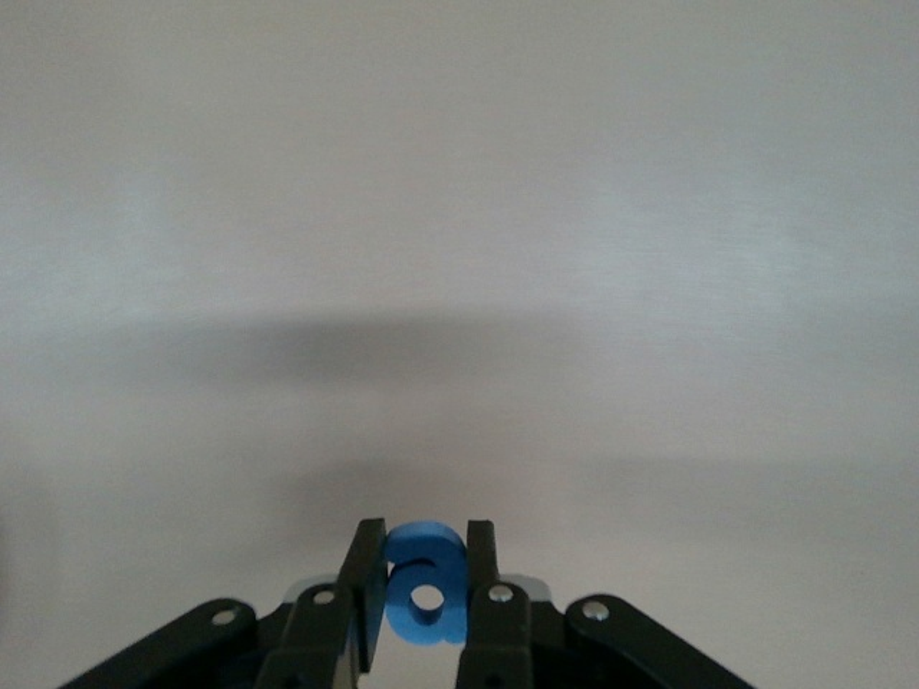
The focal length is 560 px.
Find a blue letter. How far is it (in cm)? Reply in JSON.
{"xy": [424, 580], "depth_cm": 13.8}
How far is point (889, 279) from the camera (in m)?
0.233
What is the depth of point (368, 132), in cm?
24.6
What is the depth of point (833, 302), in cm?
23.5
